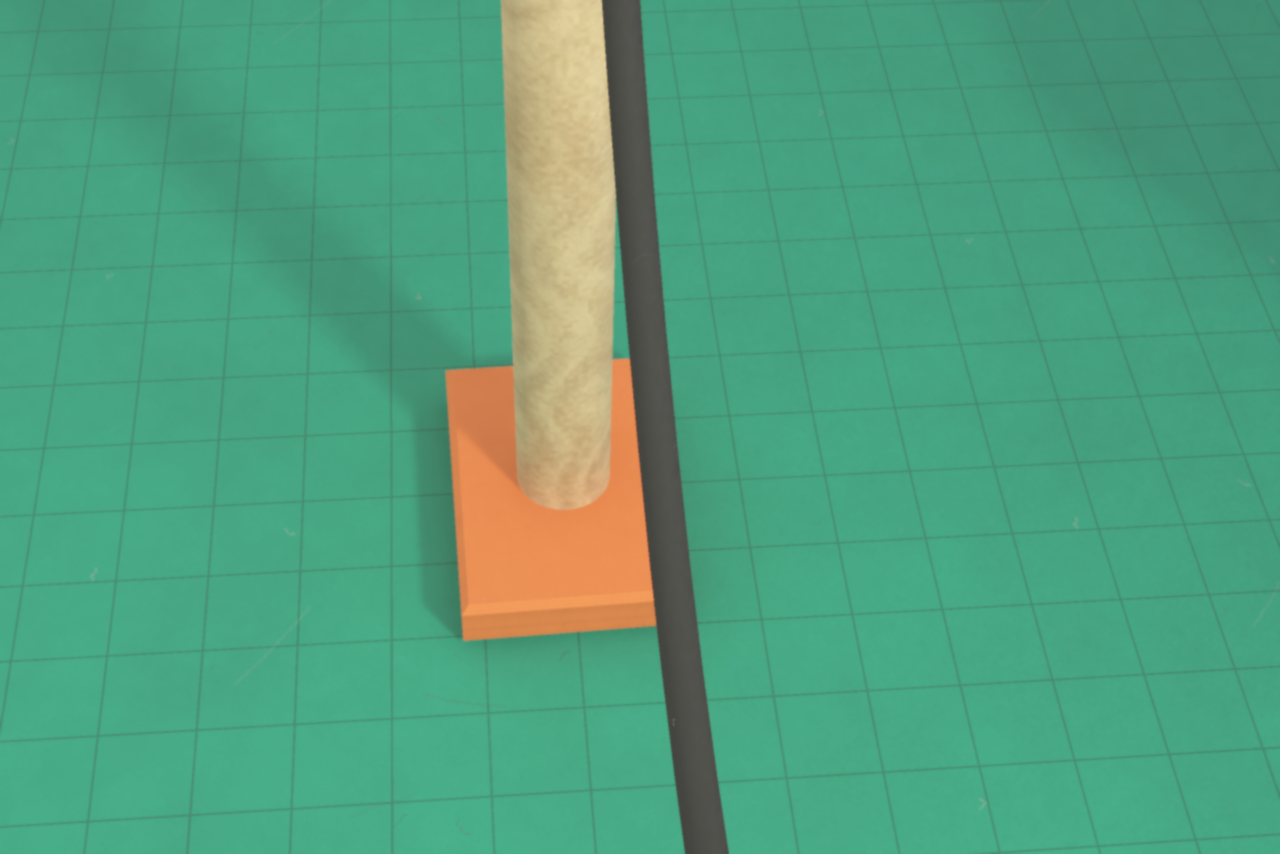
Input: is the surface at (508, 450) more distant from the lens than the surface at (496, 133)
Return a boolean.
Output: False
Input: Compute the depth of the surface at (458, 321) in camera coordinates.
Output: 0.596 meters
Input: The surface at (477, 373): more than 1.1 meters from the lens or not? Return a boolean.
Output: False
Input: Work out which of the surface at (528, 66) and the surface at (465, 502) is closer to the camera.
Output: The surface at (528, 66)
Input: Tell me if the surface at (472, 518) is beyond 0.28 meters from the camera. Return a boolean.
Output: True
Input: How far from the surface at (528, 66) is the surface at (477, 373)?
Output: 0.157 meters
